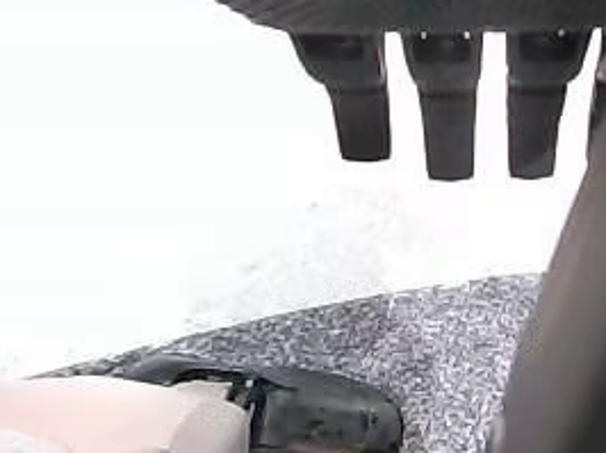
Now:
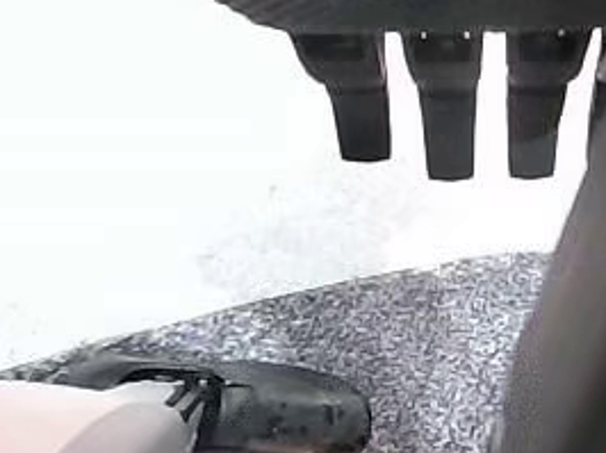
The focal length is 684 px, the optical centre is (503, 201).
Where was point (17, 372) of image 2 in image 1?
[74, 369]
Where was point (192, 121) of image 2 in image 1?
[242, 141]
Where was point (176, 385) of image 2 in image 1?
[226, 386]
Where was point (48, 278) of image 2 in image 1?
[106, 284]
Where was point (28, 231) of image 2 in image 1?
[89, 239]
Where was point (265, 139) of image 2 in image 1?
[308, 160]
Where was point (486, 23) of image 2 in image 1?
on the gripper
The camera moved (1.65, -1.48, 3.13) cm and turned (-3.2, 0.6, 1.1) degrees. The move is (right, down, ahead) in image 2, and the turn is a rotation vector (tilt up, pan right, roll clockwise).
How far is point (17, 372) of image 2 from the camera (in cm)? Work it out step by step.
Same point in image 1: (74, 369)
Lens distortion: small
Without the rotation = (74, 369) rotated by (3.2, -0.6, -1.1) degrees = (72, 338)
Parallax in x = 72 - 17 = 55 px
Pixels from centre = 72 - 503 = -431 px
Depth = (focal length * move right - pixels from centre * move ahead) / parallax = (684 * 1.65 - (-431) * 3.13) / 55 = (1128.6 - (-1349.03)) / 55 = 2477.63 / 55 = 45.0 cm
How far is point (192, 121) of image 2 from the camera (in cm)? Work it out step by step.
Same point in image 1: (242, 141)
Lens distortion: small
Without the rotation = (242, 141) rotated by (3.2, -0.6, -1.1) degrees = (231, 107)
Parallax in x = 231 - 192 = 39 px
Pixels from centre = 231 - 503 = -272 px
Depth = (focal length * move right - pixels from centre * move ahead) / parallax = (684 * 1.65 - (-272) * 3.13) / 39 = (1128.6 - (-851.36)) / 39 = 1979.96 / 39 = 50.8 cm
